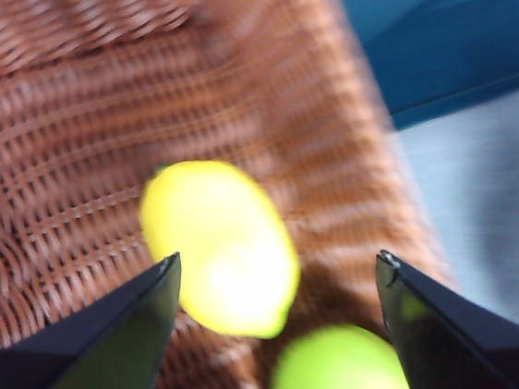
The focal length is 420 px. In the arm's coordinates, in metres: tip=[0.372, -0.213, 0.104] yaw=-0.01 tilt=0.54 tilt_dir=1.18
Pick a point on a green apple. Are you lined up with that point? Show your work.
Green apple: pixel (343, 366)
Where the gripper would land: (262, 260)
Error right in the image ≈ 0.031 m
Error up in the image ≈ -0.041 m
Image right, in the arm's axes = (cos(yaw), sin(yaw)) = (cos(-0.01), sin(-0.01)) = (1.000, -0.010)
Image up, in the arm's axes = (-sin(yaw), cos(yaw)) = (0.010, 1.000)
Move = error right × image right + error up × image up = 0.031 × (1.000, -0.010) + (-0.041) × (0.010, 1.000) = (0.031, -0.041) m
Goal = tip + move = (0.372, -0.213) + (0.031, -0.041) = (0.403, -0.254) m
Distance to move = √(0.031² + (-0.041)²) = 0.051 m
Lined up (within 0.02 m)? 0.051 ≥ 0.02, so no
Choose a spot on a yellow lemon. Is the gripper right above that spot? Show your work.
Yellow lemon: pixel (222, 249)
Where the gripper would land: (262, 260)
Error right in the image ≈ -0.016 m
Error up in the image ≈ 0.005 m
Image right, in the arm's axes = (cos(yaw), sin(yaw)) = (cos(-0.01), sin(-0.01)) = (1.000, -0.010)
Image up, in the arm's axes = (-sin(yaw), cos(yaw)) = (0.010, 1.000)
Move = error right × image right + error up × image up = -0.016 × (1.000, -0.010) + 0.005 × (0.010, 1.000) = (-0.016, 0.005) m
Goal = tip + move = (0.372, -0.213) + (-0.016, 0.005) = (0.356, -0.208) m
Distance to move = √((-0.016)² + 0.005²) = 0.017 m
Lined up (within 0.02 m)? 0.017 < 0.02, so yes
